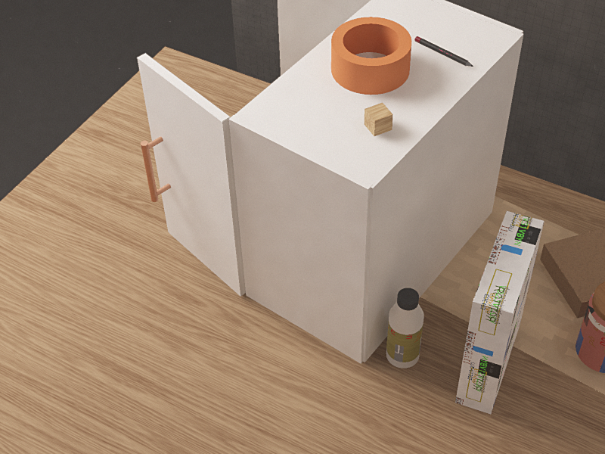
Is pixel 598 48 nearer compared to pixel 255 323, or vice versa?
pixel 255 323

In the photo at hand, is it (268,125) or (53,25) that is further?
(53,25)

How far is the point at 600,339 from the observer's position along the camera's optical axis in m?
1.387

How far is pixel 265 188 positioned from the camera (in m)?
1.330

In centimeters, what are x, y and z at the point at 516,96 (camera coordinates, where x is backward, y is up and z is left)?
(-195.6, 25.8, -42.4)

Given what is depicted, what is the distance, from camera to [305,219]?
4.313 ft

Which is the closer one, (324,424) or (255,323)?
(324,424)

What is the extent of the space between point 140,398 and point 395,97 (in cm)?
56.3

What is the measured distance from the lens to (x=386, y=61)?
1.280 metres

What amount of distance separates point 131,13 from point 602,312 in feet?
7.576

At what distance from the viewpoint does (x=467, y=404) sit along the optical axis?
55.15 inches

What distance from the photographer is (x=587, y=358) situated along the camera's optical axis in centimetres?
143.2

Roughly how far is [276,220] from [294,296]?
151mm

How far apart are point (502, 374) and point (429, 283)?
208 millimetres

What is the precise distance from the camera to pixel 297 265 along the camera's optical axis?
4.594 feet

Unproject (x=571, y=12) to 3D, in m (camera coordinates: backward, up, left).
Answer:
(-1.768, 0.384, -0.481)

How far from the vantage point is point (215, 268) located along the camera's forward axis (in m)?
1.567
